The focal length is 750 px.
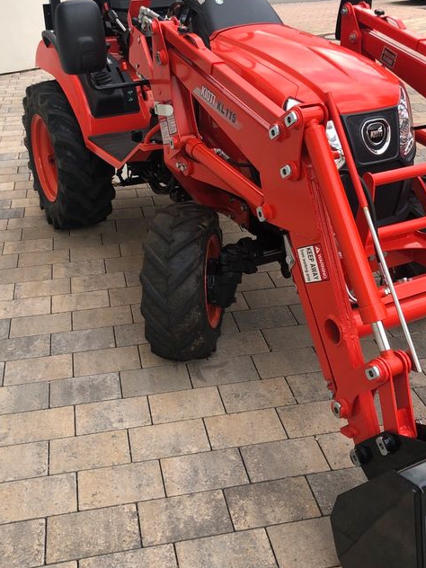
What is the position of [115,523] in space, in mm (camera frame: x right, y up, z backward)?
(-329, -808, -2579)

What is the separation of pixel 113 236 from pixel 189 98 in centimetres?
171

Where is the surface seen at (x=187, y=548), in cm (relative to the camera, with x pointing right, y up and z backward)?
(-8, -85, -247)

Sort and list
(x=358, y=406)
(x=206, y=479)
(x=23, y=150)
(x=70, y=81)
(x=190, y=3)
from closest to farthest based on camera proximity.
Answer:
(x=358, y=406) < (x=206, y=479) < (x=190, y=3) < (x=70, y=81) < (x=23, y=150)

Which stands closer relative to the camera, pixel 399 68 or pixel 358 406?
pixel 358 406

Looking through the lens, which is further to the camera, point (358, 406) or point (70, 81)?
point (70, 81)

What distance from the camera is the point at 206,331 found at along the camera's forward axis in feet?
10.8

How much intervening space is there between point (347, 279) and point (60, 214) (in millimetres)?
2742

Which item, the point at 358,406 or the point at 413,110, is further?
the point at 413,110

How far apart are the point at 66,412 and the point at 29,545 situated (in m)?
0.72

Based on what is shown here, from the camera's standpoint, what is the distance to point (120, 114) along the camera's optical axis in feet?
14.0

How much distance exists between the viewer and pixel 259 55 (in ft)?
10.1

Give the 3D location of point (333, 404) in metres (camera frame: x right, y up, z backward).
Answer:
(0.39, -0.39, -2.42)

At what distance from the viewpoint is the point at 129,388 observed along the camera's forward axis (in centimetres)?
329

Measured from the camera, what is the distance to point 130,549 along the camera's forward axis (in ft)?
8.12

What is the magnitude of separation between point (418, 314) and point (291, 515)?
81 centimetres

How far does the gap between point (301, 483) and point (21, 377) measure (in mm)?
1394

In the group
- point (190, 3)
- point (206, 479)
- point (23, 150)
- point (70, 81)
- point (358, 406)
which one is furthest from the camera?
point (23, 150)

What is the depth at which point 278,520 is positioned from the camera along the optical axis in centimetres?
257

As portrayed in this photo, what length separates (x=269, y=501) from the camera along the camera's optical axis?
2.65 metres

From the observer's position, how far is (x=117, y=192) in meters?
5.63

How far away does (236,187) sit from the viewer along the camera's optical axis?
2.88 meters

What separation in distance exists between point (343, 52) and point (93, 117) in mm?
1613
